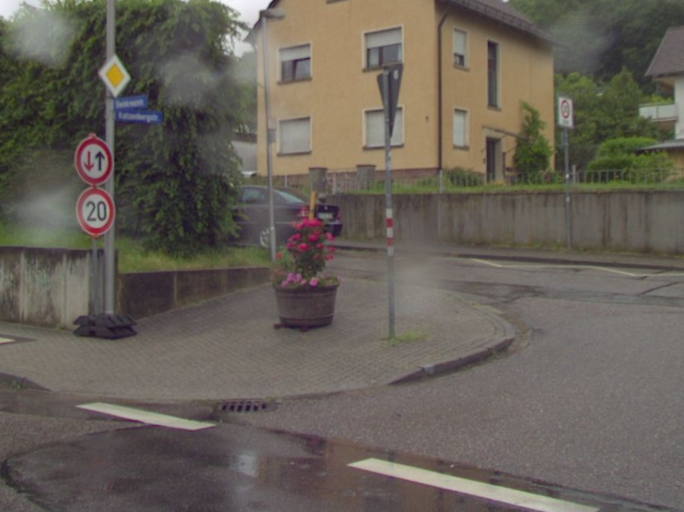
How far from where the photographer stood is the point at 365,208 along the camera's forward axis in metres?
21.7

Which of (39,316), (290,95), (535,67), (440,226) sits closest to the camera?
(39,316)

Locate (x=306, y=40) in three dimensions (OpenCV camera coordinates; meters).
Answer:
(-1.37, -7.89, 32.58)

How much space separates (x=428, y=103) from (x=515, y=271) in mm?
14376

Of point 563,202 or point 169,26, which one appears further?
point 563,202

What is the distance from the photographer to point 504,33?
33.4 m

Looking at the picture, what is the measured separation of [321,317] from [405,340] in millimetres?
1334

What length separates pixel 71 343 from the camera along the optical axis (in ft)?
34.4

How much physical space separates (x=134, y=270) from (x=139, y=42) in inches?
133

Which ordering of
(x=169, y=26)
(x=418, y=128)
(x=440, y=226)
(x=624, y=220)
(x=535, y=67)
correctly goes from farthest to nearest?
(x=535, y=67), (x=418, y=128), (x=440, y=226), (x=624, y=220), (x=169, y=26)

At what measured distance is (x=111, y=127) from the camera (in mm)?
14052

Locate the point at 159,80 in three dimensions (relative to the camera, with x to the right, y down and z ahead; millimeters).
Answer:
(-2703, -2524, 12639)

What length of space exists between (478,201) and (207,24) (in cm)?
898

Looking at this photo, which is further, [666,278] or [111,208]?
[666,278]

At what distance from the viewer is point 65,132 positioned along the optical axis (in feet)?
47.7

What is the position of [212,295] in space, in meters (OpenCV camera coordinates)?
(-1.91, 0.57, 12.77)

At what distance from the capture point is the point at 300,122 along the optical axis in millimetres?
33072

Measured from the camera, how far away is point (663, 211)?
17627 millimetres

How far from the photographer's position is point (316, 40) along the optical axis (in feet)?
106

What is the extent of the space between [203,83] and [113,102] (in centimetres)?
142

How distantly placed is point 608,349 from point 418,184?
52.9 feet

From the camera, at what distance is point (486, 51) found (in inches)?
1269

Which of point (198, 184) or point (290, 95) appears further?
point (290, 95)
